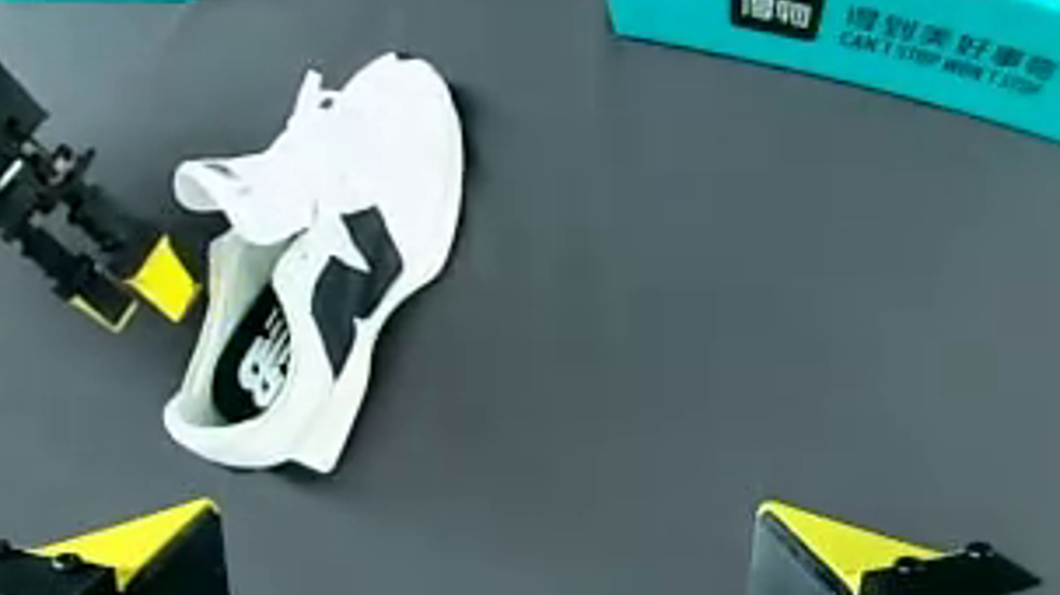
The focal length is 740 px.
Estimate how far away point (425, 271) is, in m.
0.476
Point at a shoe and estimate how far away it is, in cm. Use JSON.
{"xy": [316, 264], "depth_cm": 42.4}
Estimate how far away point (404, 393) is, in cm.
47.4
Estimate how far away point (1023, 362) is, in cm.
37.0
